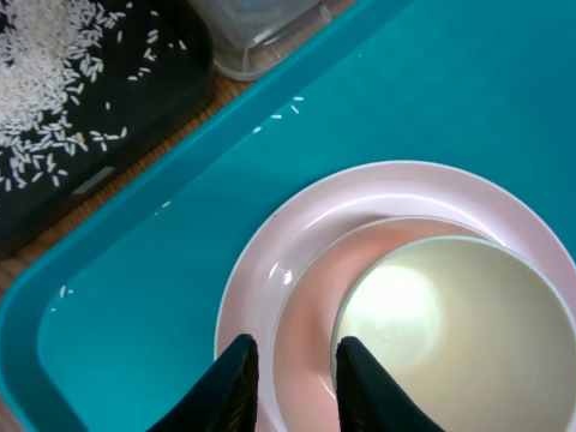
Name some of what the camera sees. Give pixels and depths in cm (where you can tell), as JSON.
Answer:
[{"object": "teal tray", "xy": [515, 97], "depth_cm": 21.7}, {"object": "whitish bowl", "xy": [461, 336]}, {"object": "pale pink plate", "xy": [274, 276], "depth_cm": 20.3}]

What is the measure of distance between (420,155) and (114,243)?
175 millimetres

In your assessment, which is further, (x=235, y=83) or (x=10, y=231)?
(x=235, y=83)

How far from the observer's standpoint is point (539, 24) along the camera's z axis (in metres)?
0.221

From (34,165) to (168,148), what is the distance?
76 millimetres

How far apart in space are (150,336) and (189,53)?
16.0 cm

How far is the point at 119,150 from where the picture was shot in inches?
7.72

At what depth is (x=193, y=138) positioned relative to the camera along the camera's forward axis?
0.671 ft

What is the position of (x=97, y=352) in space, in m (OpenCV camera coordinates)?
(-0.102, 0.073, 0.211)

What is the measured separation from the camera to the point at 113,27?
0.227m

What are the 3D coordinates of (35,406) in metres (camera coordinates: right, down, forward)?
(-0.128, 0.097, 0.199)

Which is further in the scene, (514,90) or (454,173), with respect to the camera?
(514,90)

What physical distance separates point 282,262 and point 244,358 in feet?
0.405

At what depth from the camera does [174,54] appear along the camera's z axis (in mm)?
225

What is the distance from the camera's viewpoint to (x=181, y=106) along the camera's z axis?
0.206 meters

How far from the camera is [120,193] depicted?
20.3 centimetres

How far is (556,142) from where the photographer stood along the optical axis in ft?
0.701
